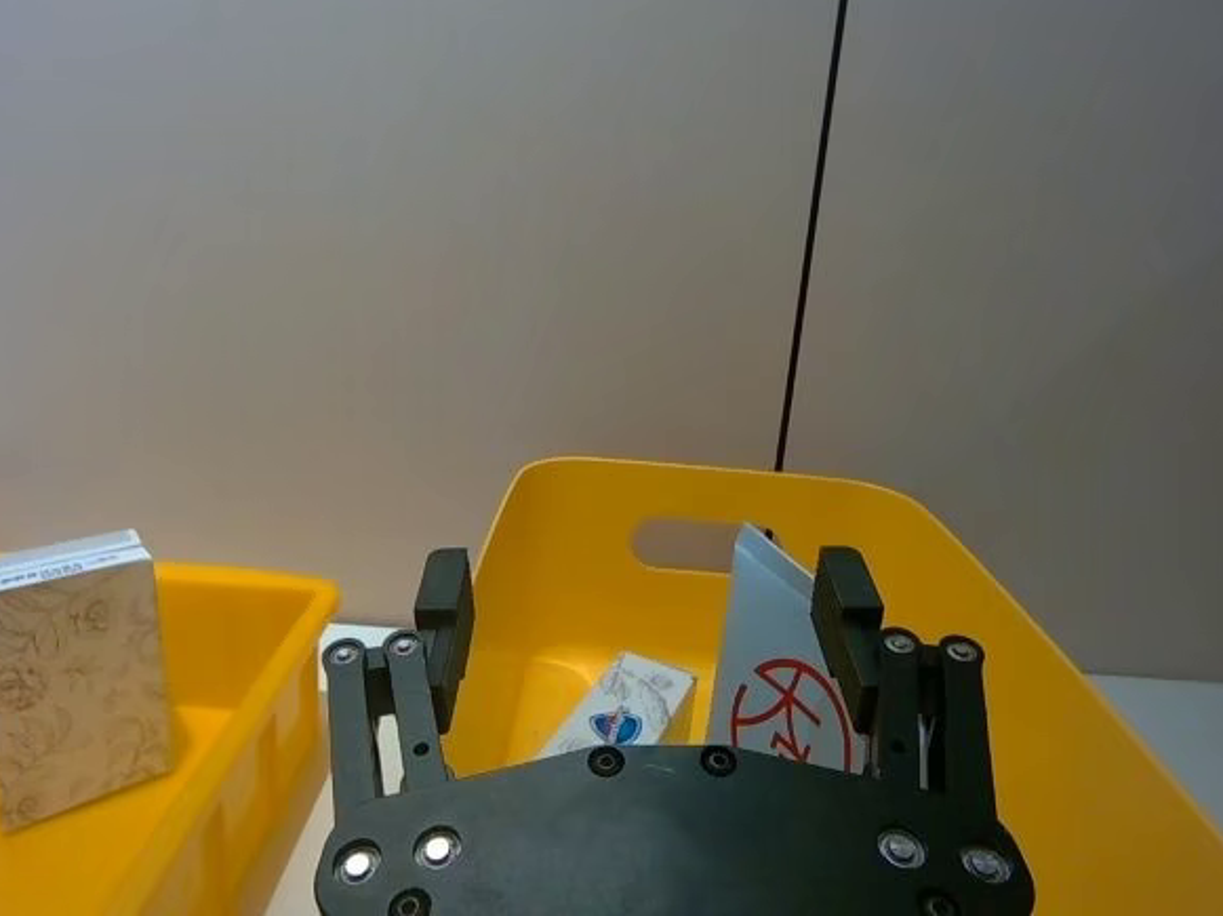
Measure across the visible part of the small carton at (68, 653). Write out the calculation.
Physical size ~ 10.4 cm
Opposite edges: (52, 546), (91, 798)
Size in pixels = sqrt((91 - 52)**2 + (798 - 546)**2) = 255 px
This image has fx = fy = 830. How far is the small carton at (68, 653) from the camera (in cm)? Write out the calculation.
Distance = focal length * physical size / size in pixels = 830 * 10.4 / 255 = 33.9 cm
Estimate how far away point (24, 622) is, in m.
0.298
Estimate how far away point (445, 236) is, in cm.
41.7
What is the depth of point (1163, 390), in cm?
43.4
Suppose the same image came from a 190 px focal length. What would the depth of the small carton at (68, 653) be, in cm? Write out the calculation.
Distance = focal length * physical size / size in pixels = 190 * 10.4 / 255 = 7.7 cm
